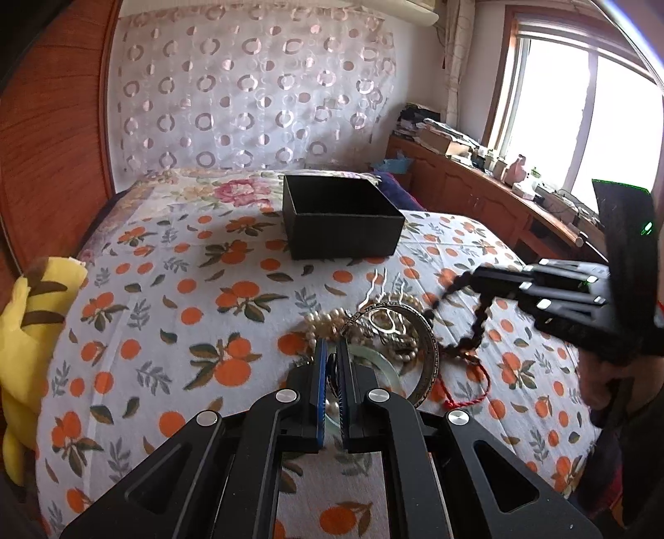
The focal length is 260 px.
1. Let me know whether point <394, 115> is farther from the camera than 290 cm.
no
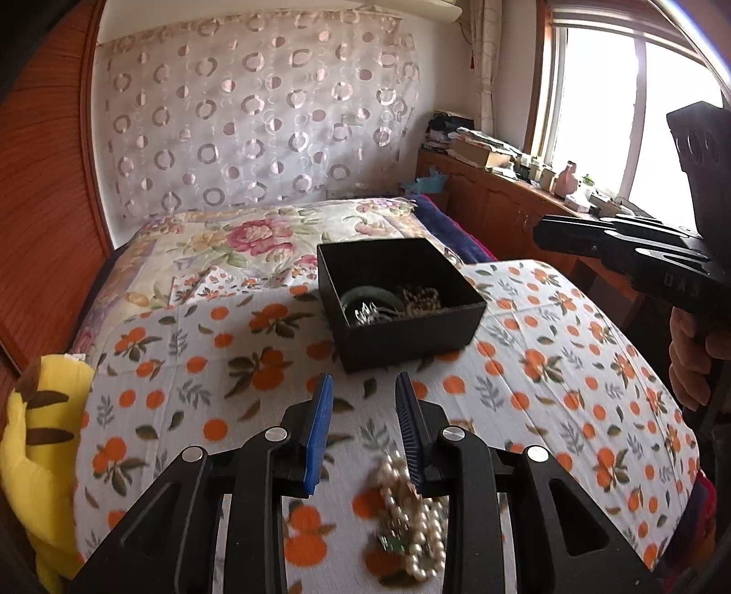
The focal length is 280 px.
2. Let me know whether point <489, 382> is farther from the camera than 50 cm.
no
